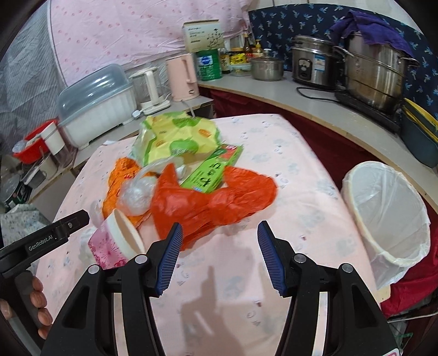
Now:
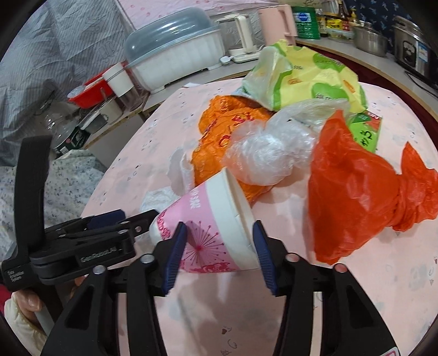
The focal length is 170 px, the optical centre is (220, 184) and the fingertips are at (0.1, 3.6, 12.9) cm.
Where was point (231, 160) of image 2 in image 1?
[119, 204]
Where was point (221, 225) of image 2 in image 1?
[117, 241]
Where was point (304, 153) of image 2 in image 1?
[150, 193]
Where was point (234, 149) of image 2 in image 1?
[120, 197]
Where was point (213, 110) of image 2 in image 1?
[118, 169]
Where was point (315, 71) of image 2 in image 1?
[175, 131]
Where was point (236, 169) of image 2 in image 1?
[122, 209]
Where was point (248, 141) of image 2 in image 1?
[125, 192]
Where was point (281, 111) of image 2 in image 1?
[139, 172]
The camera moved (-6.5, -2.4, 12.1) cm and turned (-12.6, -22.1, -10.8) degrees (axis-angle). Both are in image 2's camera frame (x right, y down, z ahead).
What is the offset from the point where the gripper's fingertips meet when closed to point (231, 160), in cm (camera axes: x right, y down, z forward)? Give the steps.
Same point in image 1: (119, 204)
Lens distortion: too large to triangulate
Depth ≈ 14.4 cm
Right of the camera = (x − centre x) × depth ÷ focal length = (231 − 220) × 14.4 ÷ 170 = 0.9 cm
Down from the camera = (y − centre y) × depth ÷ focal length = (160 − 184) × 14.4 ÷ 170 = -2.0 cm
From the fingertips = (right, down, depth) − fingertips = (0.9, -2.0, 14.4) − (0.1, 3.6, 12.9) = (0.8, -5.6, 1.5) cm
Between the fingers? no
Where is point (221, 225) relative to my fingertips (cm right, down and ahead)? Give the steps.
Same point in image 1: (117, 241)
Lens distortion: too large to triangulate
Depth ≈ 11.3 cm
Right of the camera = (x − centre x) × depth ÷ focal length = (221 − 220) × 11.3 ÷ 170 = 0.1 cm
Down from the camera = (y − centre y) × depth ÷ focal length = (225 − 184) × 11.3 ÷ 170 = 2.7 cm
From the fingertips = (right, down, depth) − fingertips = (0.1, 2.7, 11.3) − (0.1, 3.6, 12.9) = (0.0, -0.9, -1.6) cm
Between the fingers? maybe
